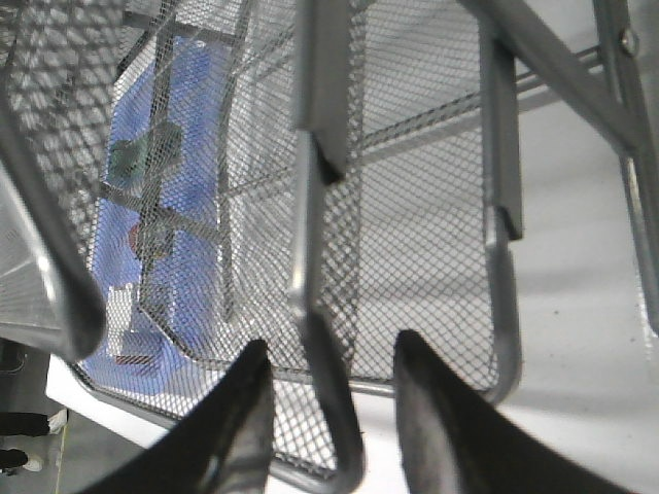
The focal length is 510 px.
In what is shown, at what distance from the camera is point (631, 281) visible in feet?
0.54

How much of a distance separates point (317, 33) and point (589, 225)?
131 millimetres

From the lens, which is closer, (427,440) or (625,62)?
(427,440)

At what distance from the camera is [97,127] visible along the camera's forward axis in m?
0.11

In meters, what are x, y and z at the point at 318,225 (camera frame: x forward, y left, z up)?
(0.089, 0.001, 0.002)

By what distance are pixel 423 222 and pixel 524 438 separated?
163 mm

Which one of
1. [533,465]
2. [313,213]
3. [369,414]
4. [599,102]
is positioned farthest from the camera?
[369,414]

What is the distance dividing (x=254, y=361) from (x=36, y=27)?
0.08m

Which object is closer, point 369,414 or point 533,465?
point 533,465

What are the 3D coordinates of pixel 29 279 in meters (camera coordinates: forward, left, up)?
(0.085, 0.049, -0.007)

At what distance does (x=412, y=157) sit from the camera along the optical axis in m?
0.24

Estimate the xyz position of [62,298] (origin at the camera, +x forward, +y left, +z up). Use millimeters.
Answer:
(72, 37, -9)

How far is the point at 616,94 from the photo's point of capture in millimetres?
152

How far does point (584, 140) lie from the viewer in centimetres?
18.3

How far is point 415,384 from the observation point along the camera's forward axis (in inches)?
3.52

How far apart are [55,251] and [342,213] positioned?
0.05 m

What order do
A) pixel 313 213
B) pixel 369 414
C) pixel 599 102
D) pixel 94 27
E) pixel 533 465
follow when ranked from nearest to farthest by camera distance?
pixel 533 465
pixel 313 213
pixel 94 27
pixel 599 102
pixel 369 414

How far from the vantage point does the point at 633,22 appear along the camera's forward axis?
0.18 meters

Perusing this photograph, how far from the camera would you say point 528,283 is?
19.2cm

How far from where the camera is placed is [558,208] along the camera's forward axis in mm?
187

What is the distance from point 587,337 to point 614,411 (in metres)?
0.02

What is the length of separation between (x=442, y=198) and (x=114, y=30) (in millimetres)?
149

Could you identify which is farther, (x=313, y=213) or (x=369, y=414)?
(x=369, y=414)
